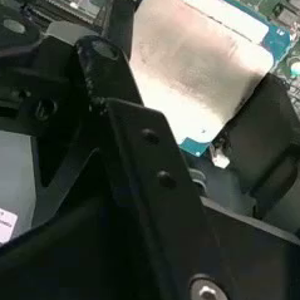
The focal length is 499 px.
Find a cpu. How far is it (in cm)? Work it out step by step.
Location: (198, 63)
Edge pixels: (136, 9), (247, 98)
Apparent size = √((247 − 136)² + (98 − 9)²) = 142 px
Physical size ≈ 4.4 cm
Distance from the camera = focal length × physical size ÷ apparent size = 499 × 4.4 ÷ 142 = 15.5 cm
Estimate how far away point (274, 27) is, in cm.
14.4
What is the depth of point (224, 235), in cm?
8.7
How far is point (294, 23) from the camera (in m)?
0.266
